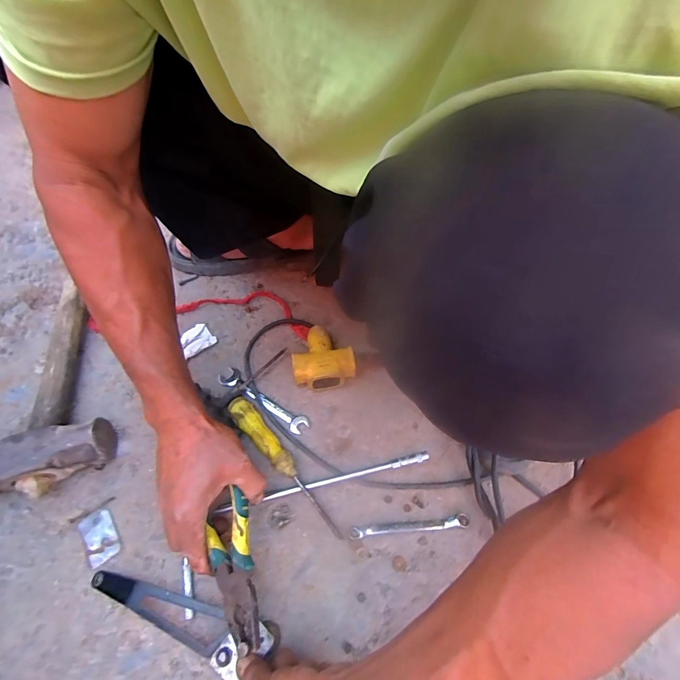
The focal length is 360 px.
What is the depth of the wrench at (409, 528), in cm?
40.9
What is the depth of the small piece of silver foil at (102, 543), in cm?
39.1
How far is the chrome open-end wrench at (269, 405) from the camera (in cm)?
47.5
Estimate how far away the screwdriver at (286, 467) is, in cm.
42.3
